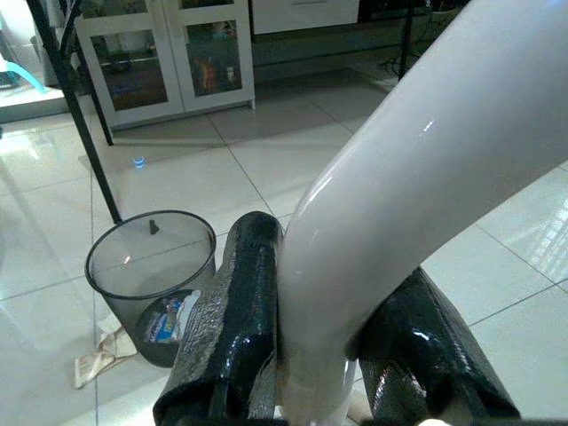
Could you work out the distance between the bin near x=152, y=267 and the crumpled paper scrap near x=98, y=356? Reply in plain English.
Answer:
It comes to 20.7 cm.
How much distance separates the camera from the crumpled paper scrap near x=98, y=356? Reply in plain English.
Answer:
About 75.1 cm from the camera.
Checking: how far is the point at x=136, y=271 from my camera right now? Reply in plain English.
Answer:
Roughly 80.1 cm.
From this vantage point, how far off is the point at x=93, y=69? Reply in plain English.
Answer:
It's 130.5 cm away.
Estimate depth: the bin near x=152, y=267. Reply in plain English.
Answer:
It's 82.3 cm away.
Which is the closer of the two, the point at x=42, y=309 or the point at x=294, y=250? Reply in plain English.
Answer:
The closer one is the point at x=294, y=250.
